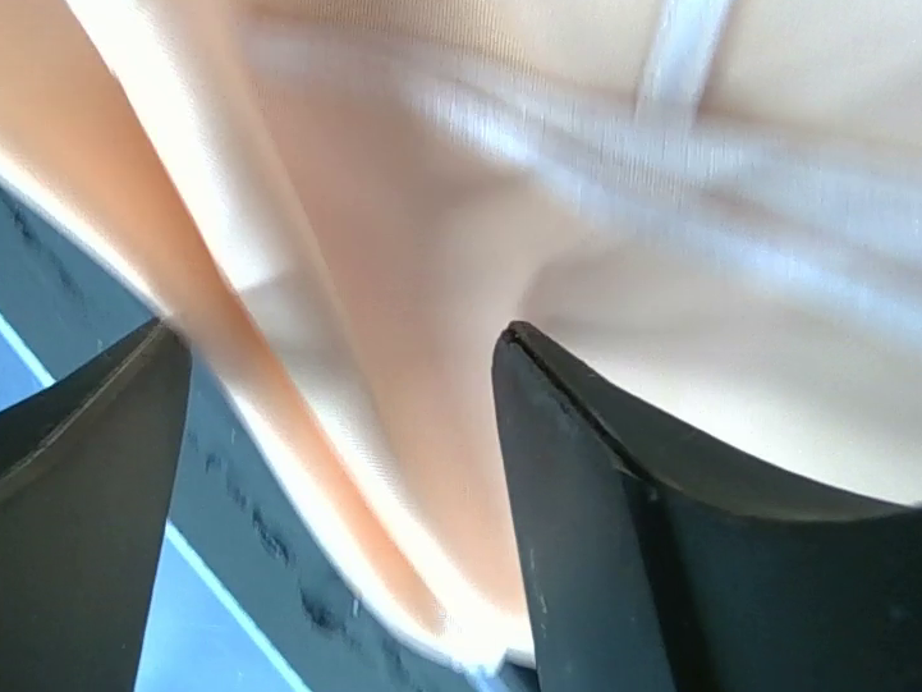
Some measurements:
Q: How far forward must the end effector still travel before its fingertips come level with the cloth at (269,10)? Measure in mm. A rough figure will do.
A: 49mm
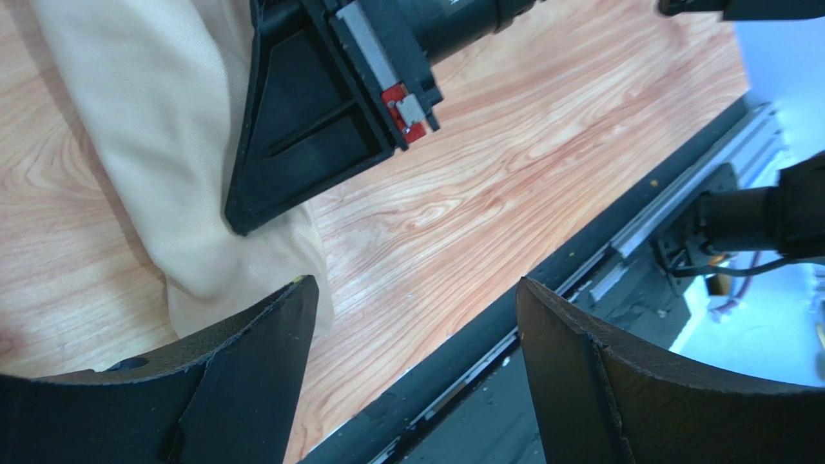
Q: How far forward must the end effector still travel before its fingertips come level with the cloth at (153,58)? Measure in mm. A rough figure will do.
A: 80mm
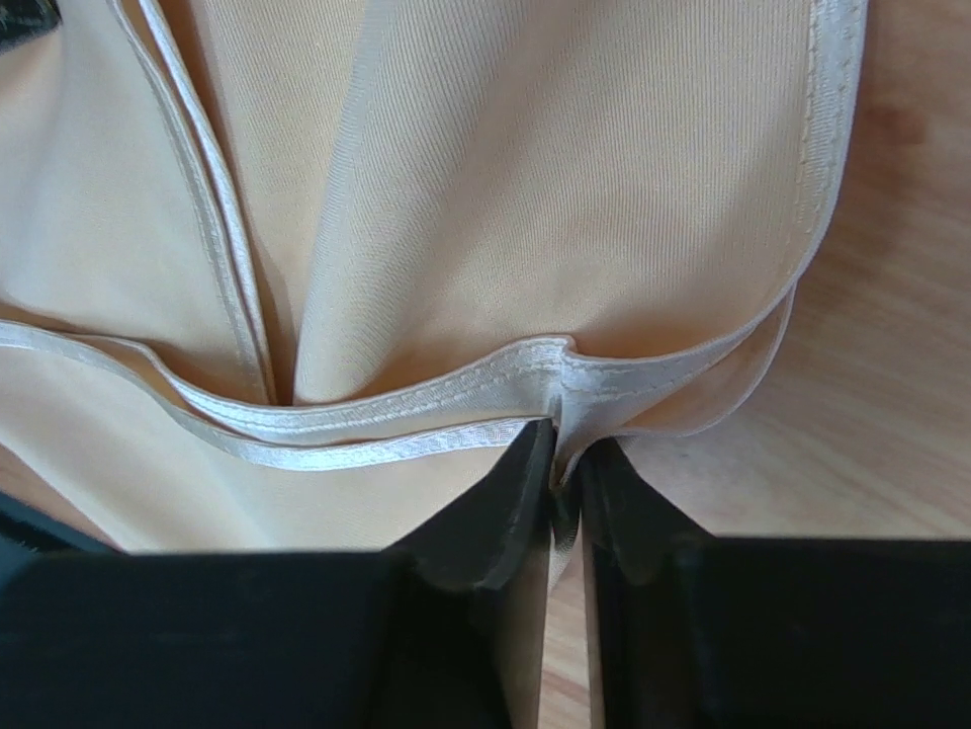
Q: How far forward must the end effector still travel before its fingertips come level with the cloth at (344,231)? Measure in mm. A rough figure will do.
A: 25mm
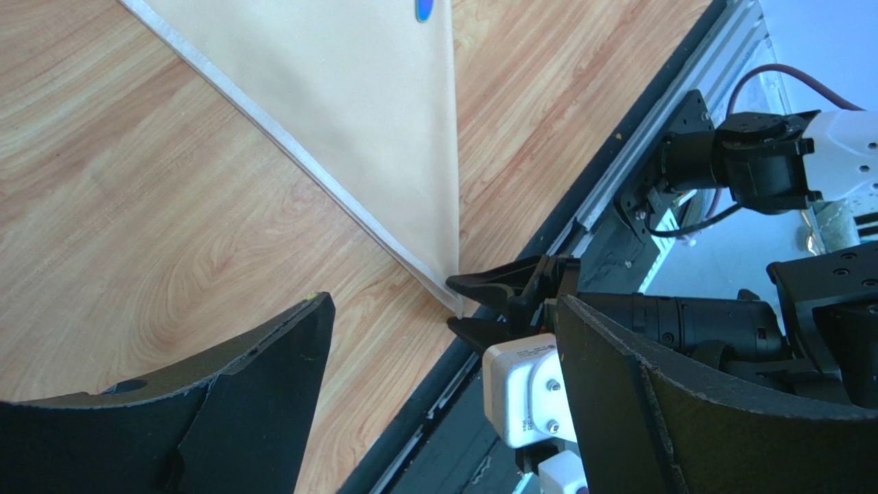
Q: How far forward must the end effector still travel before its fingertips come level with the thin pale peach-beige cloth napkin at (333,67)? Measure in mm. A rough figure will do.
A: 206mm
